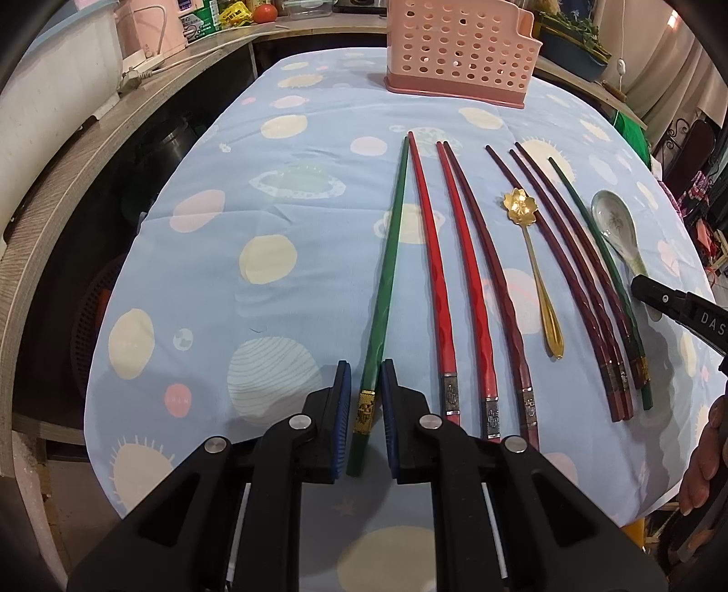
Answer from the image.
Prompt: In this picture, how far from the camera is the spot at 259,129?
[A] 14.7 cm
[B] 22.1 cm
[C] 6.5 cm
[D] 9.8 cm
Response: [B]

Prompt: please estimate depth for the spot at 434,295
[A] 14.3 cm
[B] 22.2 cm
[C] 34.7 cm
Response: [A]

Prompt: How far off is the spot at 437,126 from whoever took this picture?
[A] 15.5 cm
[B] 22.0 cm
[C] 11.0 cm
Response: [B]

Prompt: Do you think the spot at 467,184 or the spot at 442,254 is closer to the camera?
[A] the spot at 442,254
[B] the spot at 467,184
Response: [A]

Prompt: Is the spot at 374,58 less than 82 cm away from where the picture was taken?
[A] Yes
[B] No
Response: [A]

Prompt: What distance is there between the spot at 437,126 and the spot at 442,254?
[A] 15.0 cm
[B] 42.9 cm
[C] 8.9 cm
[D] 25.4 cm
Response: [A]

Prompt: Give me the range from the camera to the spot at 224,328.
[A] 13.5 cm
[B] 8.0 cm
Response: [A]

